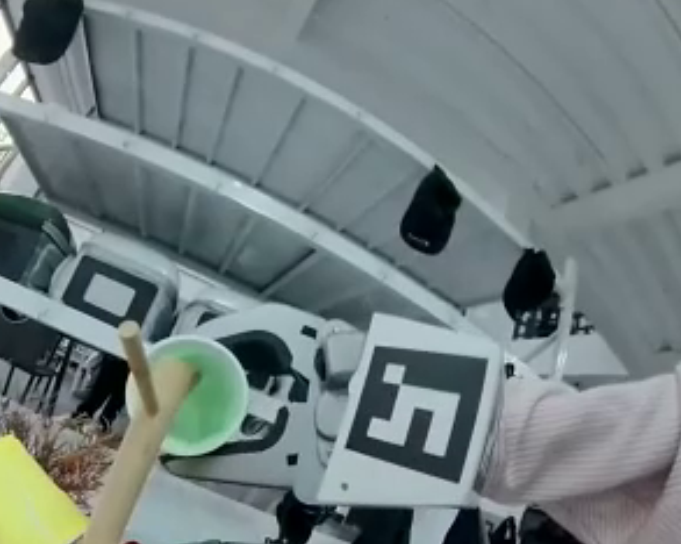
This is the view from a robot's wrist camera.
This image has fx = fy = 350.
What is the distance between the camera and point 80,489? A rough figure will do.
Answer: 24 centimeters
what is distance of point 115,217 to the camera
A rough figure will do.
Answer: 112 centimeters
Tell me: point 119,310 or point 268,156, which is nearer the camera?
Answer: point 119,310
what is distance of point 224,82 to the camera
A rough figure will do.
Answer: 104 centimeters
How far is it from point 119,310 over to point 363,105? A rough figure will do.
Answer: 161 centimeters
What's the distance to point 391,319 from the camera position? A rough figure will do.
Answer: 17 centimeters
